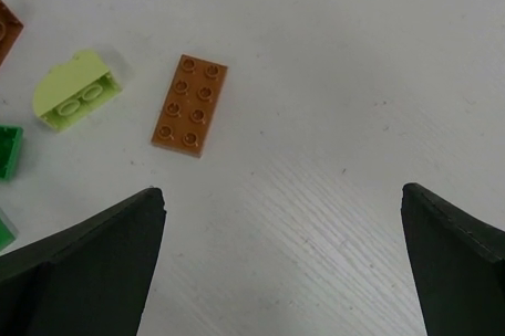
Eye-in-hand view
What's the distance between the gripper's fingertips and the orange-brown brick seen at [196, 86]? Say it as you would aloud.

Sixteen centimetres.

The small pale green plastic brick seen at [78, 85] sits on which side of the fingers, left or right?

Left.

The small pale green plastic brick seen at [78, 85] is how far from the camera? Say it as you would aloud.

Twenty-five centimetres.

